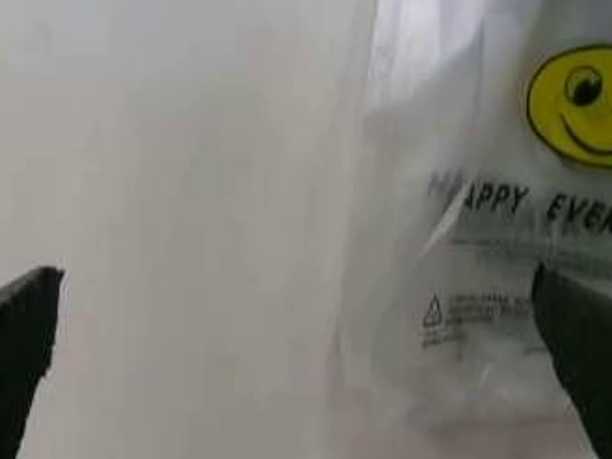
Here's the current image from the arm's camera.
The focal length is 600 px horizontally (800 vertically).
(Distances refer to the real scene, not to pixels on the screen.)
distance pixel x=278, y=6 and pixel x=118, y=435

~0.294 m

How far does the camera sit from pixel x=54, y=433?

~0.492 m

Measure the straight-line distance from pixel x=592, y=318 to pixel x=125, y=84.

~0.373 m

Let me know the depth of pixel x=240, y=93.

~0.434 m

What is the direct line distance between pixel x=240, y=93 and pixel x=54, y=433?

~0.270 m

